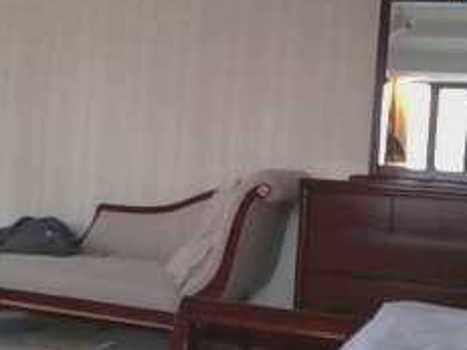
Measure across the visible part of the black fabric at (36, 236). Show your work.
Physical size: about 33.2 cm
Edges: (5, 236), (73, 236)
Apparent size = 73 - 5 = 68 px
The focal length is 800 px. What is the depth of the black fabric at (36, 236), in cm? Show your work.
Distance = focal length * physical size / apparent size = 800 * 33.2 / 68 = 390.6 cm
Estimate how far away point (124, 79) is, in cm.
406.6
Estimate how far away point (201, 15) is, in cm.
395.3
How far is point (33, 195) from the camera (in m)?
4.203
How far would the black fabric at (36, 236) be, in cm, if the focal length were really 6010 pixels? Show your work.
Distance = focal length * physical size / apparent size = 6010 * 33.2 / 68 = 2934.3 cm
